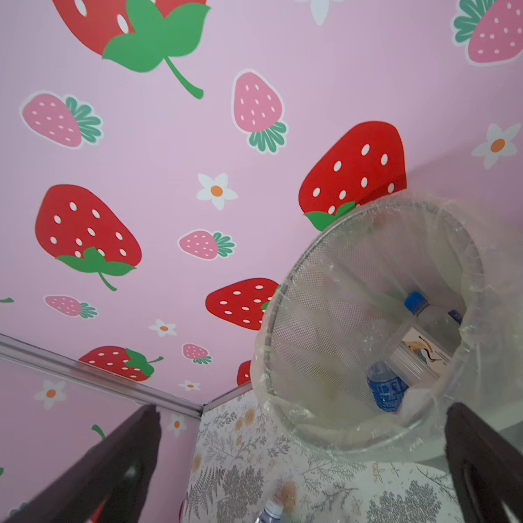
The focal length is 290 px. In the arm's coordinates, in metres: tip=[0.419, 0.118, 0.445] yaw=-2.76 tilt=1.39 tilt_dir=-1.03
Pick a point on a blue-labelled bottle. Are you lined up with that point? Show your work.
Blue-labelled bottle: at (387, 389)
Where the gripper would land, going straight down: right of the image
Gap right in the image ≈ -0.122 m
Gap up in the image ≈ 0.172 m
Image right, in the arm's axes = (cos(yaw), sin(yaw)) = (cos(-2.76), sin(-2.76)) = (-0.928, -0.372)
Image up, in the arm's axes = (-sin(yaw), cos(yaw)) = (0.372, -0.928)
Move = gap right × image right + gap up × image up = -0.122 × (-0.928, -0.372) + 0.172 × (0.372, -0.928) = (0.177, -0.114) m
Target = tip + move = (0.419, 0.118) + (0.177, -0.114) = (0.596, 0.004) m
Length of the move = √(0.177² + (-0.114)²) = 0.211 m
Lined up (within 0.02 m)? 0.211 ≥ 0.02, so no
